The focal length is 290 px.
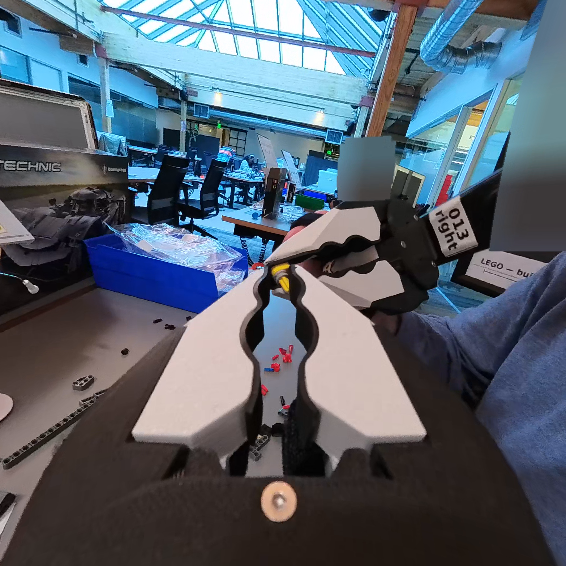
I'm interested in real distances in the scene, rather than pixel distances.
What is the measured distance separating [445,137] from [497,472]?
20.602 ft

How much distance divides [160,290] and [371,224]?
50.6 cm

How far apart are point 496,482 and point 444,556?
21 millimetres

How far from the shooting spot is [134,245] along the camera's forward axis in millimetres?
603

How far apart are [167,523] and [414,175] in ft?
6.513

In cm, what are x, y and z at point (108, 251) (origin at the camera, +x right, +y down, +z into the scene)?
(-34.7, -6.2, 57.7)

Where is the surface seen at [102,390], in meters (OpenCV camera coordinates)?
(-0.232, 0.139, 0.363)

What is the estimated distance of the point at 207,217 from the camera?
11.512 ft

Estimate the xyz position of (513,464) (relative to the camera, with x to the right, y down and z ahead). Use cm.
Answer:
(21.5, 17.1, 26.5)

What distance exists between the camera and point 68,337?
456mm

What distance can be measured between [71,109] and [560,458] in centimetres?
112.6

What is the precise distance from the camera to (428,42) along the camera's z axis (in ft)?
11.584

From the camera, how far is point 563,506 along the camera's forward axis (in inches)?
8.64

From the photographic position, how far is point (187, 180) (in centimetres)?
356.9

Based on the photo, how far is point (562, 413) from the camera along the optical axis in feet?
0.828

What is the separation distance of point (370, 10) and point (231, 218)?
3680mm

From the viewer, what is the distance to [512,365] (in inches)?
12.70

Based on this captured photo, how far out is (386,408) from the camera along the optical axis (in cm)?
6.7
